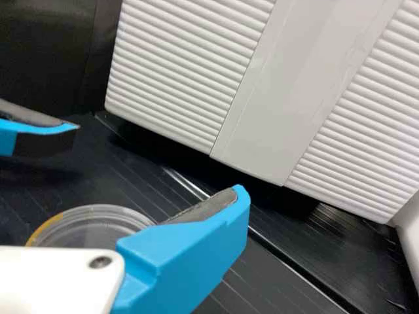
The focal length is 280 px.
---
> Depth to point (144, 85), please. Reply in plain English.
Maybe 0.288 metres.
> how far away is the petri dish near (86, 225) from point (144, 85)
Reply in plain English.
Somewhere around 0.143 metres.
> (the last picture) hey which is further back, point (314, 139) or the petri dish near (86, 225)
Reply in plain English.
It would be point (314, 139).
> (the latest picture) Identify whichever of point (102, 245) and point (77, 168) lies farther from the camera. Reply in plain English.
Point (77, 168) is the more distant one.
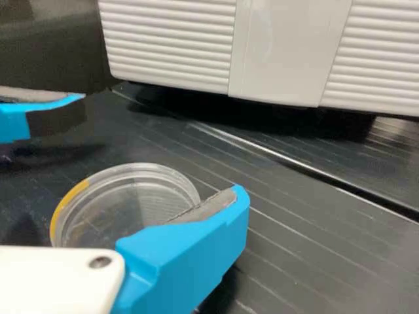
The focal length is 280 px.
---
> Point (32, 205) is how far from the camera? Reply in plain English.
It's about 0.215 metres away.
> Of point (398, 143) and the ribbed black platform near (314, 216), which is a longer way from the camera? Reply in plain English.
I'd go with point (398, 143).
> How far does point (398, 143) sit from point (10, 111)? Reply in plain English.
That's roughly 0.348 metres.
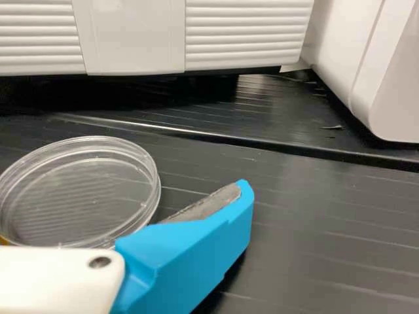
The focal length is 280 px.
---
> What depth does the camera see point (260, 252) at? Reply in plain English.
About 0.140 metres from the camera.
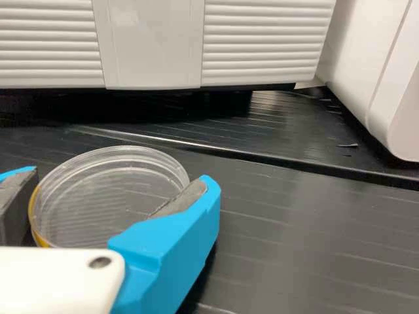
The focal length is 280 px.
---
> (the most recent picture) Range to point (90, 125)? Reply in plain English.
0.209 metres or so.
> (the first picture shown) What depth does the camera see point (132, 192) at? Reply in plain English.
Depth: 0.282 metres.
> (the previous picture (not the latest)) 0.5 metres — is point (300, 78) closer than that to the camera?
Yes
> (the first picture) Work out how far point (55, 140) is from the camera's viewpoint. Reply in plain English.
It's about 0.237 metres away.
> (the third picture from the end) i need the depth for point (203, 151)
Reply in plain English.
Point (203, 151) sits about 0.272 metres away.
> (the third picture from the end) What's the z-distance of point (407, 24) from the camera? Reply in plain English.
I'd estimate 0.213 metres.
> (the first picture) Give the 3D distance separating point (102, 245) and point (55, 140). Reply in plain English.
That's roughly 0.095 metres.
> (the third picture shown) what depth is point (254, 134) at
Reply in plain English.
Point (254, 134) sits about 0.210 metres away.
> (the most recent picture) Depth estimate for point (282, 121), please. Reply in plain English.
Point (282, 121) sits about 0.222 metres away.
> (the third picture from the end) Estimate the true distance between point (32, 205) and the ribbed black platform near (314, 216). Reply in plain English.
Around 0.210 metres.
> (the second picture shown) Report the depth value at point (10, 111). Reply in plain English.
Somewhere near 0.213 metres.
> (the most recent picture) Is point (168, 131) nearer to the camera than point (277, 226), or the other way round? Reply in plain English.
Point (277, 226) is closest.
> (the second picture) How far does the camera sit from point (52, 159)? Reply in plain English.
0.259 metres.
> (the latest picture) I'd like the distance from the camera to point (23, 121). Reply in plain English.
0.209 metres from the camera.
